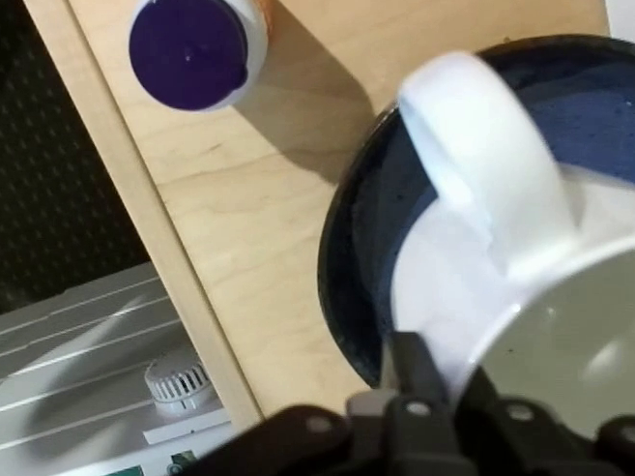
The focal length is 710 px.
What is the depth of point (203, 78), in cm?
24.6
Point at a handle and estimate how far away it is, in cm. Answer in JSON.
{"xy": [482, 149], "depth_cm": 14.6}
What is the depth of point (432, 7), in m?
0.333
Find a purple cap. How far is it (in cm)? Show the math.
Pixel: (186, 38)
Edge pixels: (129, 48), (247, 48)
Span in pixels = 247 − 129 = 118 px
Actual span ≈ 4.0 cm
Depth = focal length × actual span ÷ span in pixels = 710 × 4.0 ÷ 118 = 24.1 cm
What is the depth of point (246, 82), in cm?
25.2
